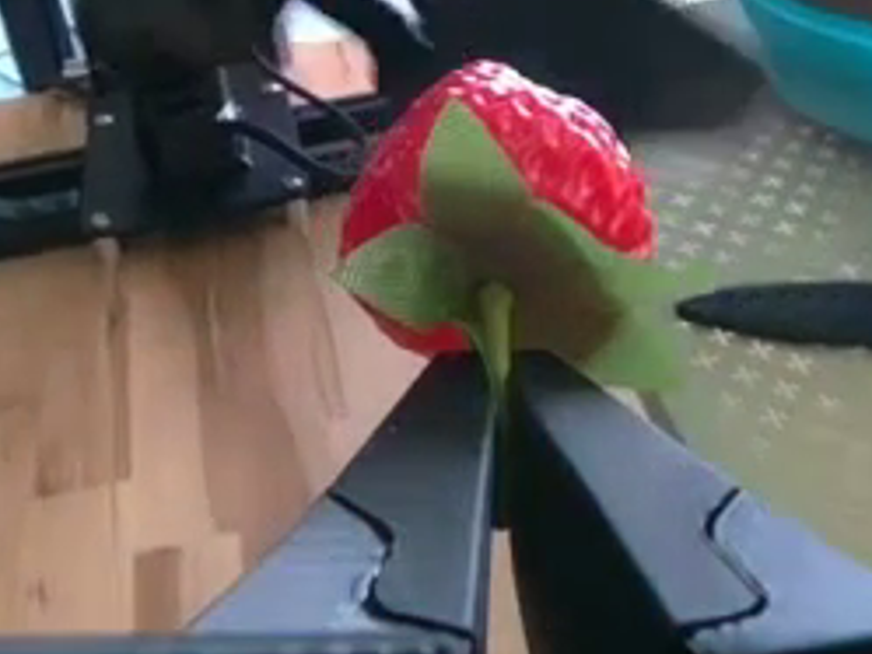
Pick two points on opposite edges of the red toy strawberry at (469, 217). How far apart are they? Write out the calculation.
Real size ~ 3.1 cm
Edges: (347, 208), (651, 231)
Size in pixels = sqrt((651 - 347)**2 + (231 - 208)**2) = 305 px
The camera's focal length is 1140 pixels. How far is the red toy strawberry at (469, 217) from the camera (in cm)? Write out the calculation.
Distance from the camera = focal length * real size / size in pixels = 1140 * 3.1 / 305 = 11.6 cm
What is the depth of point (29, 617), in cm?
44.3
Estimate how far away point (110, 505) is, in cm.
48.5
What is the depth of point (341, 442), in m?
0.50
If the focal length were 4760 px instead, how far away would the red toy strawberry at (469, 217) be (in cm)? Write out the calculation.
Distance from the camera = focal length * real size / size in pixels = 4760 * 3.1 / 305 = 48.4 cm
